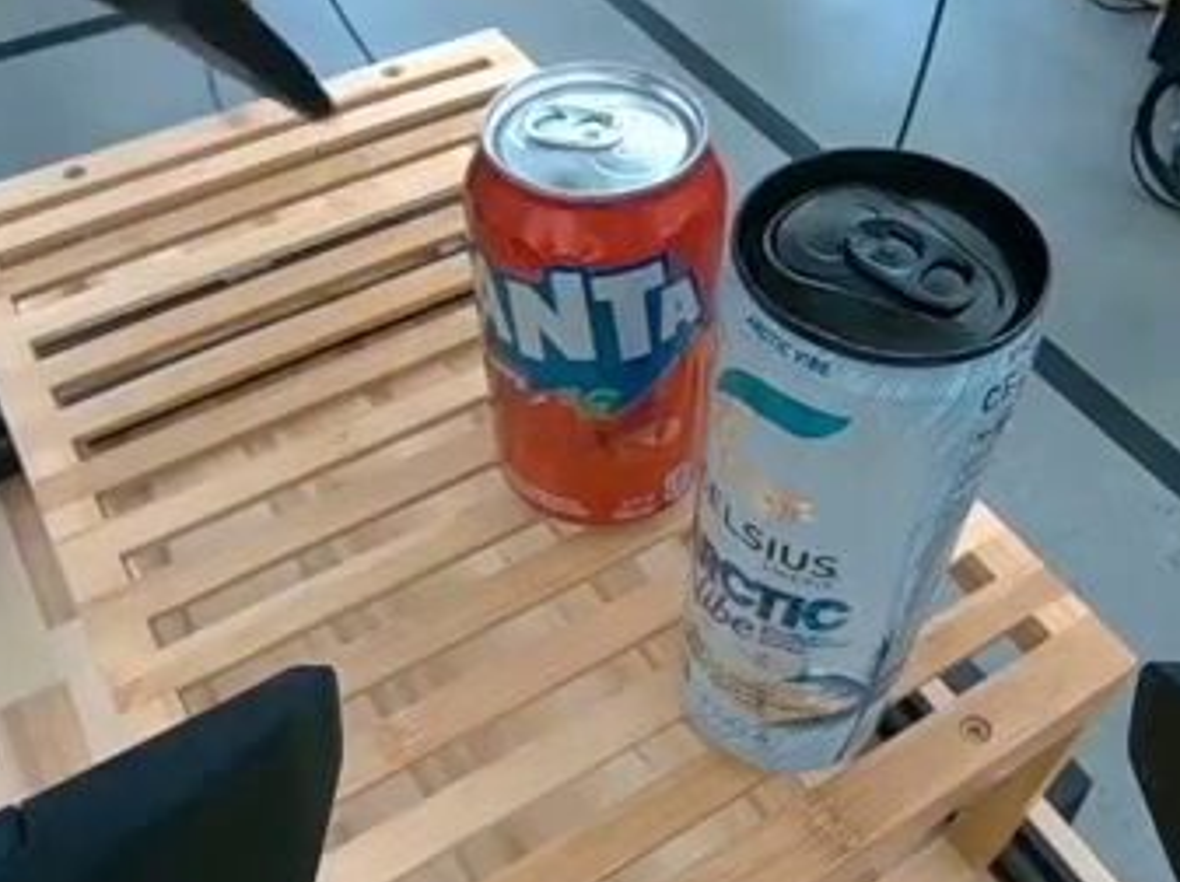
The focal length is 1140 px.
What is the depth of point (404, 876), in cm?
28.3
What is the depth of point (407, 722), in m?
0.308
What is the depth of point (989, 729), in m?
0.312
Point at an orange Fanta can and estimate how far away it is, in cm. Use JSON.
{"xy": [593, 295], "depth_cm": 26.8}
